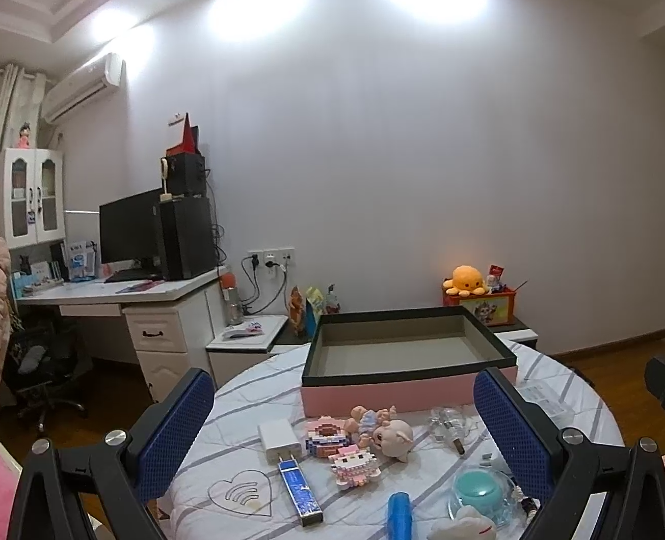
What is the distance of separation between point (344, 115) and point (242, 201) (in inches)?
26.46

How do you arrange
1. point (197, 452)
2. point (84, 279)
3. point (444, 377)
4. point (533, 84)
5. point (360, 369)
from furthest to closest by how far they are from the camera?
point (84, 279) → point (533, 84) → point (360, 369) → point (444, 377) → point (197, 452)

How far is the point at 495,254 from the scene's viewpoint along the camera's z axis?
4.814ft

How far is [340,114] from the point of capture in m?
1.421

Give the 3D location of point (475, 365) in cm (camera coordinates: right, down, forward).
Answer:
(17.6, 11.7, 34.8)

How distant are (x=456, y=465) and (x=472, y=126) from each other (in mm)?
1553

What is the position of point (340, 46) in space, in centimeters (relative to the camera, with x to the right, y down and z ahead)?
(3.4, -117.7, 134.4)

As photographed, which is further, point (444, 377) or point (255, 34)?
point (255, 34)

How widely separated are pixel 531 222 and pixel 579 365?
3.164 ft

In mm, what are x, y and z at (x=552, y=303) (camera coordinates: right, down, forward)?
(1254, 180, 1469)

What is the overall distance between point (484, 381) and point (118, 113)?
2.339 m

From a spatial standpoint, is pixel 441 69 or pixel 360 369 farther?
pixel 441 69

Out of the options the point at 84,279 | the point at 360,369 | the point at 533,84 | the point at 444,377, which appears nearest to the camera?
the point at 444,377

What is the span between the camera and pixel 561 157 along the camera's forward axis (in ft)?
4.311

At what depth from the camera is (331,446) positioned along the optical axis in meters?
0.290

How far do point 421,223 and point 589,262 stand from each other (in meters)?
1.094

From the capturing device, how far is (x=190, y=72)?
56.99 inches

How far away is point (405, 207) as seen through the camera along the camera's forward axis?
147.7 centimetres

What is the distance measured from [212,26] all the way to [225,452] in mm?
2097

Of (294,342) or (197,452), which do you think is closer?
(197,452)

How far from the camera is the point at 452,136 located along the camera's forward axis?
138.1 centimetres

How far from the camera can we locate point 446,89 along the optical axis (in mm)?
1334

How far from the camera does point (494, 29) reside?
3.987 feet
